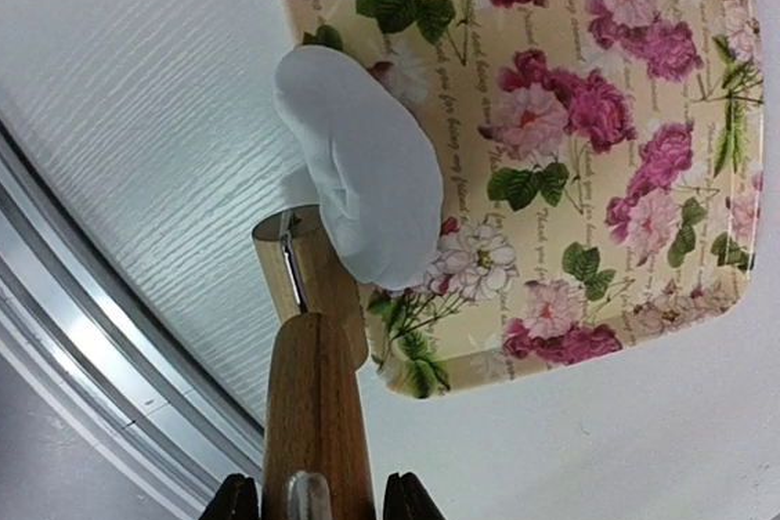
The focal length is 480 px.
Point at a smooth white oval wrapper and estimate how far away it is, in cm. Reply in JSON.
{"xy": [360, 183], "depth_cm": 15.0}
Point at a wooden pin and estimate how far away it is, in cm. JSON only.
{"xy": [316, 432], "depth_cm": 9.5}
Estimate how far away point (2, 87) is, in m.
0.18
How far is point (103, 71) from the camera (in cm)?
17.7
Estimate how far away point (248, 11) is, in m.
0.17
